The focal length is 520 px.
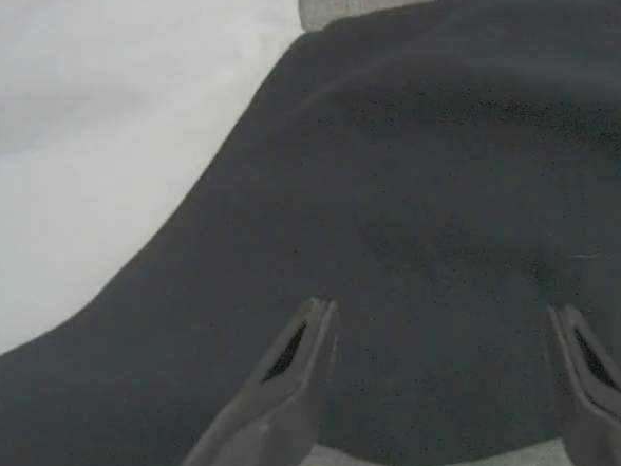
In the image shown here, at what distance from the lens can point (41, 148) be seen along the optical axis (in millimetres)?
211

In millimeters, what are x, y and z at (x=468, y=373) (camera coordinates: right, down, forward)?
(47, 42, 147)

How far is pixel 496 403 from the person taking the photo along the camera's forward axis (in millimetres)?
142

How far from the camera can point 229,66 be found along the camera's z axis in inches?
8.10

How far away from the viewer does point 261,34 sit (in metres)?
0.208

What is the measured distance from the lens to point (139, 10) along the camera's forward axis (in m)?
0.226

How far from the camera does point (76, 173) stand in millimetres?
203

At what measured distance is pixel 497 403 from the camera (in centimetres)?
14.2

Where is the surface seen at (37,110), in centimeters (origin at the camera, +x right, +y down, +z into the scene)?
(-9.8, -4.4, 21.5)

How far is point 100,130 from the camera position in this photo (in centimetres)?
20.8

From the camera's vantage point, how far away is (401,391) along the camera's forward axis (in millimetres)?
151

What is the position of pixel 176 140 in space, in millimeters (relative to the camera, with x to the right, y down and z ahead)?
(-45, -32, 199)

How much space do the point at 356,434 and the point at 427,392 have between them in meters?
0.024

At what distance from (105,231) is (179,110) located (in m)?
0.050

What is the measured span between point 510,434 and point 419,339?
0.038 meters
